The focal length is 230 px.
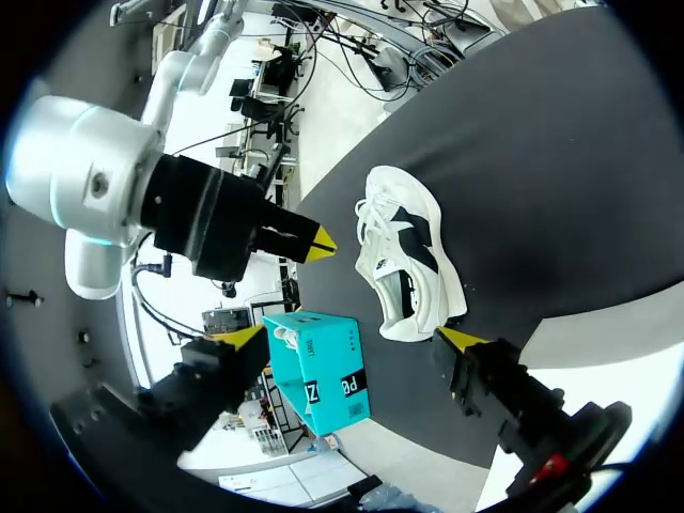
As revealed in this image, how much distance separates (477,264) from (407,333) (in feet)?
0.441

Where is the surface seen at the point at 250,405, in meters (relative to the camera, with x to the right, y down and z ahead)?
(-1.328, 2.122, 2.348)

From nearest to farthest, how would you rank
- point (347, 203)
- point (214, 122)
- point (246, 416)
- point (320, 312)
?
point (347, 203) < point (320, 312) < point (246, 416) < point (214, 122)

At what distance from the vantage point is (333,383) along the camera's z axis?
455 mm

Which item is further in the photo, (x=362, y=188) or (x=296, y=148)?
(x=296, y=148)

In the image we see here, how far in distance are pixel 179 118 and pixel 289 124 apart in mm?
2189

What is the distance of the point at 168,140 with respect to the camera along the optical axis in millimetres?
2566

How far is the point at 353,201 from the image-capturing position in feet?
1.724

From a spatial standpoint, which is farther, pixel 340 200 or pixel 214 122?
pixel 214 122

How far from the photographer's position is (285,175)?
3439 mm

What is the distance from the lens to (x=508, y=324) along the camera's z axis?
0.751ft

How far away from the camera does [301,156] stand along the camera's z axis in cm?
287.4

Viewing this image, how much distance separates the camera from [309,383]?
1.394 ft

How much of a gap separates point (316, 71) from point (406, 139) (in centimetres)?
333.5

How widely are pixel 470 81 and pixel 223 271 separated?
1.321ft

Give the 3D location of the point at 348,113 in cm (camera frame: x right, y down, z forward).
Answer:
(1.7, -131.6, 187.1)

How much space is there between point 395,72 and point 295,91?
129.26 inches

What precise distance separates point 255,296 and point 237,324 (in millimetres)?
616

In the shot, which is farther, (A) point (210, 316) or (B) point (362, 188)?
(A) point (210, 316)

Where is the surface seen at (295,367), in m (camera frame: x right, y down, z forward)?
(-0.204, 0.457, 0.789)

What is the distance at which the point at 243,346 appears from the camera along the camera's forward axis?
0.074 metres

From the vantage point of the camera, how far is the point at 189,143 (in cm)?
279.3

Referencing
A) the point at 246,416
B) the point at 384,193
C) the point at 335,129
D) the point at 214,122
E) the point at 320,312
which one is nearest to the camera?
the point at 384,193
